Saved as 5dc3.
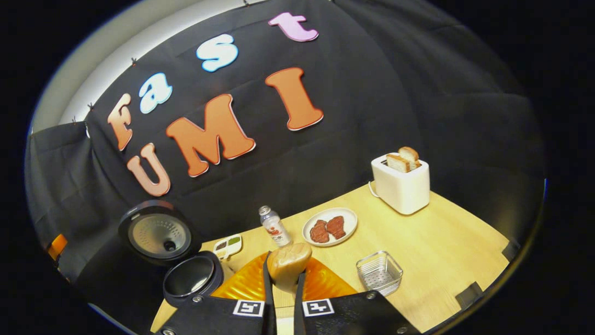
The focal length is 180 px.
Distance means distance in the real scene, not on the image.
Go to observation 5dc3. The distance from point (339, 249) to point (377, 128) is 24 inches.
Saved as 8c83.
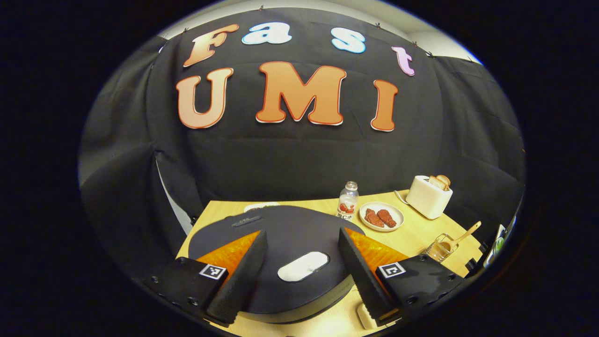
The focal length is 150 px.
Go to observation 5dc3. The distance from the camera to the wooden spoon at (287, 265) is 4 inches.
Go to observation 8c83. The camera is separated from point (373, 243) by 4 inches.
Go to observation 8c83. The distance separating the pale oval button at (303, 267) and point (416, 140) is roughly 36 inches.
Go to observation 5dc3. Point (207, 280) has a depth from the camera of 11 inches.
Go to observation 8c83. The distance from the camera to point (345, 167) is 27 inches.
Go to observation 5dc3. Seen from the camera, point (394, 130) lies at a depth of 30 inches.
